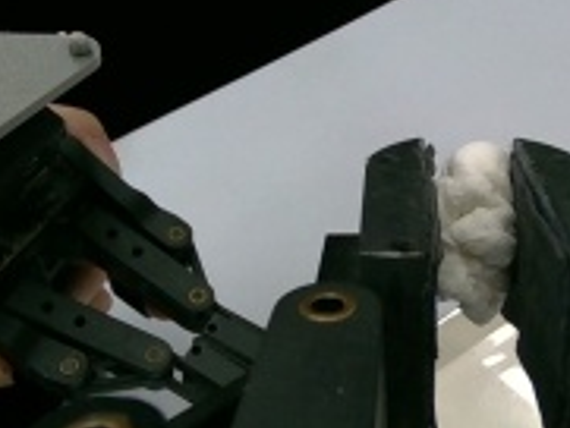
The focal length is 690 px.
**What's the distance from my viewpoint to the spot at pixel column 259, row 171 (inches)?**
about 17.7 in

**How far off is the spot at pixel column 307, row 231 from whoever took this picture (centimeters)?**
about 38.8 cm

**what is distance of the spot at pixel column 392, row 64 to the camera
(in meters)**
about 0.483 m

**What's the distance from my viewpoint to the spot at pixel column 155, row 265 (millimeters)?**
about 223 mm

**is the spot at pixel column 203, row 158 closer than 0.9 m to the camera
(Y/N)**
Y

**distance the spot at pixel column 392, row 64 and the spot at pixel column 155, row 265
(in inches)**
about 12.2 in

